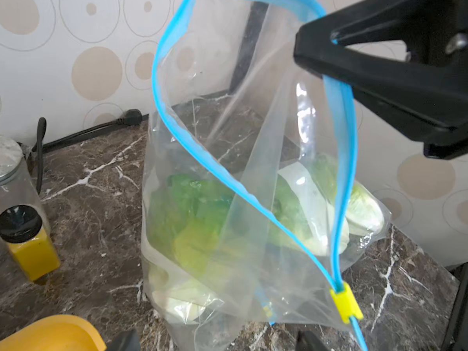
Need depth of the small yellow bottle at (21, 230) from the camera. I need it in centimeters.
About 30.2cm
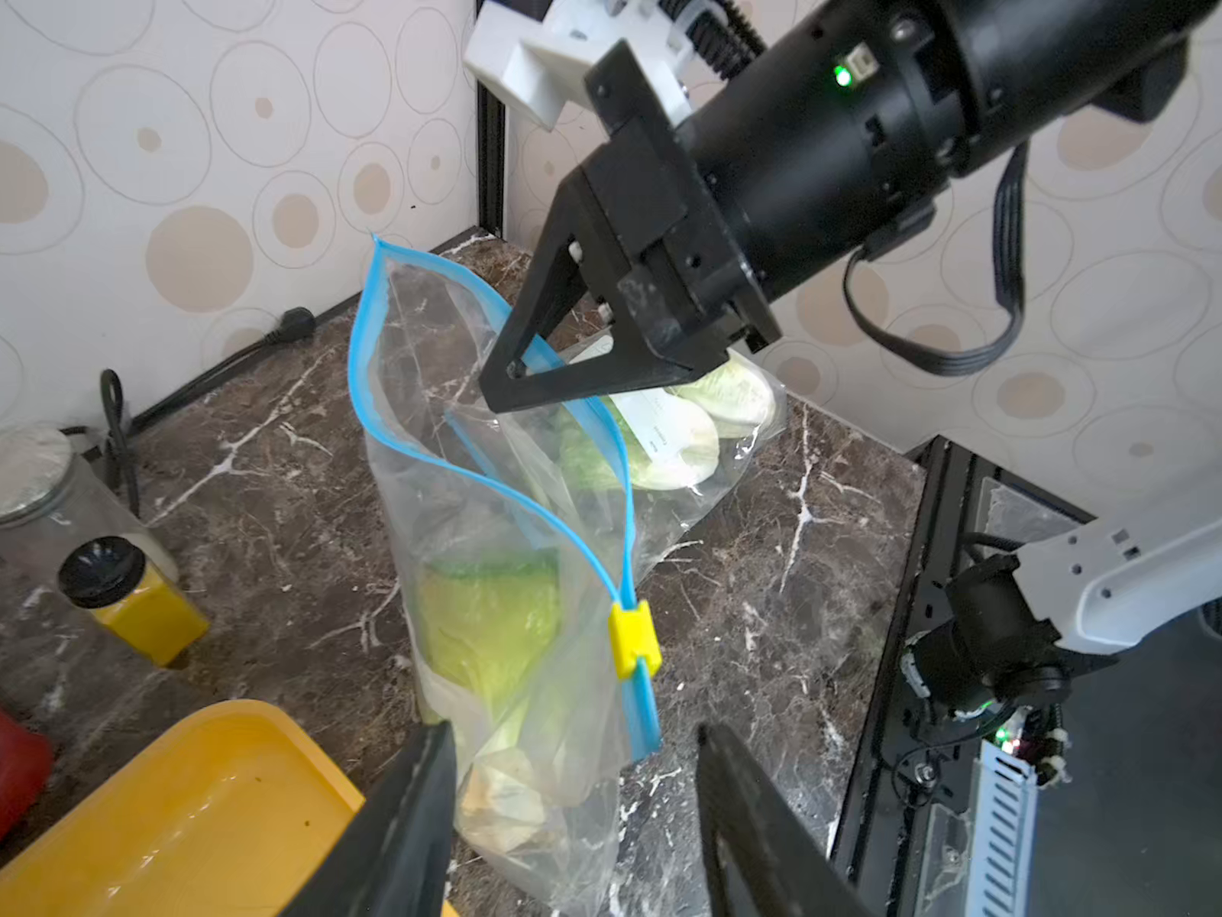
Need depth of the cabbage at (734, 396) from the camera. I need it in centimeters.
About 53.6cm
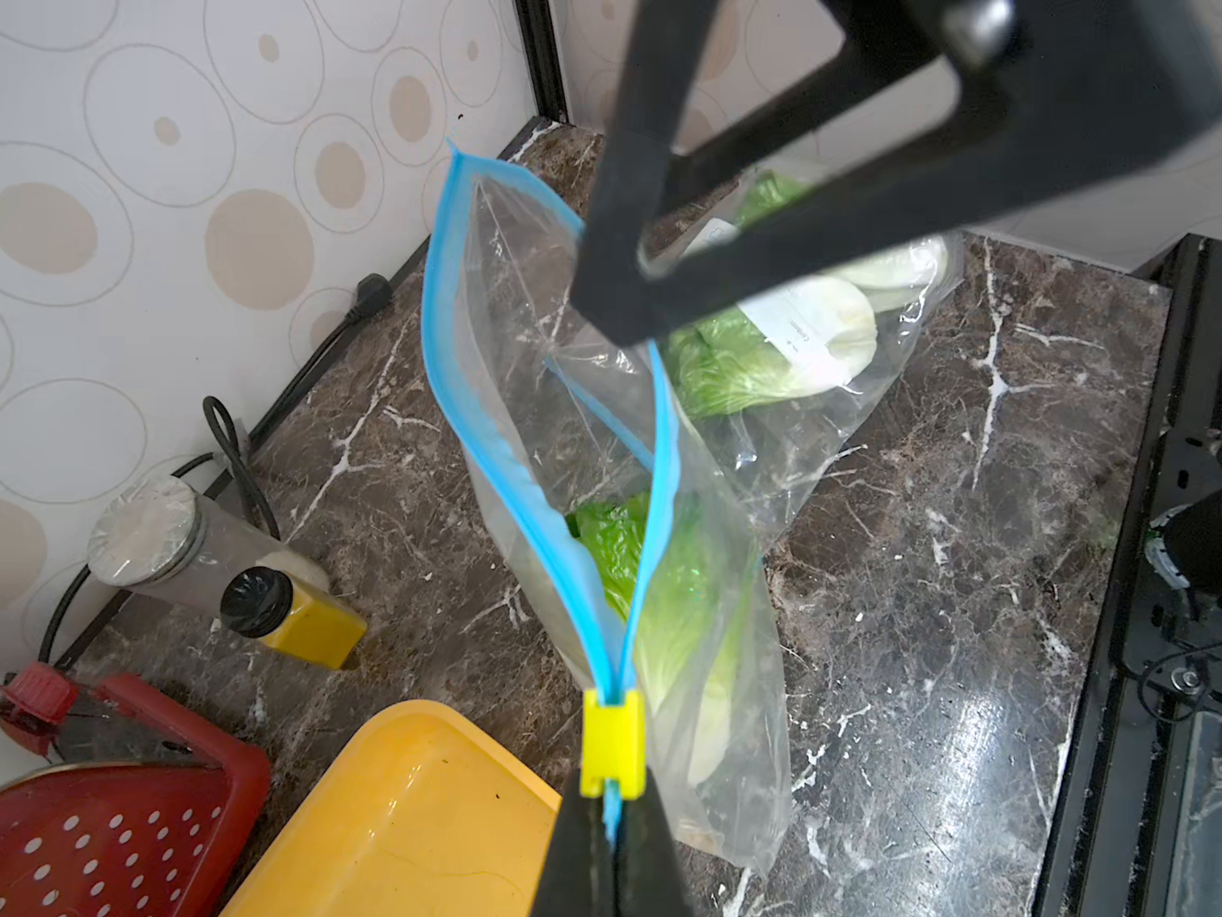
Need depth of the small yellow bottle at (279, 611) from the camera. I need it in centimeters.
About 36.1cm
